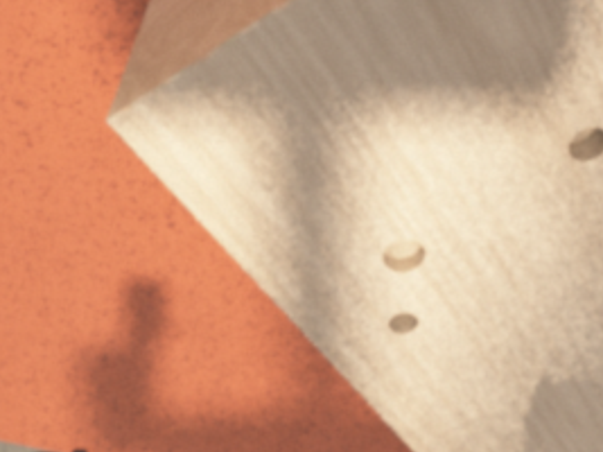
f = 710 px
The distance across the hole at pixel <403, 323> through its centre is 0.6cm.
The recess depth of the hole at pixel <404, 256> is 0.4cm.
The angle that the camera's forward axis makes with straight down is 38 deg.
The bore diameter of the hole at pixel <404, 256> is 0.8cm.
